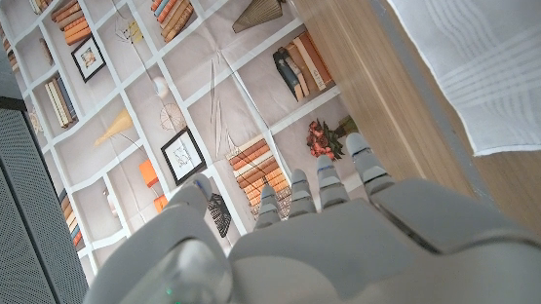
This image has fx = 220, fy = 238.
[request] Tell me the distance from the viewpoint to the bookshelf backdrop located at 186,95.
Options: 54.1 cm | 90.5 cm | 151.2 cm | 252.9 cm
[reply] 54.1 cm
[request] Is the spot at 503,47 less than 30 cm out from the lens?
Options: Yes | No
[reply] Yes
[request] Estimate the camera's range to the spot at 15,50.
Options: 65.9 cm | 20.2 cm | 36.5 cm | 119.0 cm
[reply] 65.9 cm
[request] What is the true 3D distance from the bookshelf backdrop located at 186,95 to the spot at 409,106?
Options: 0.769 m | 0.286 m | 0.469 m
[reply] 0.469 m
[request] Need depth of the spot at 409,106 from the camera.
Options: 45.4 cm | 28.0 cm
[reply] 28.0 cm
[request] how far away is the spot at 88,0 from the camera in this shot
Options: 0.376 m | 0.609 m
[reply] 0.609 m
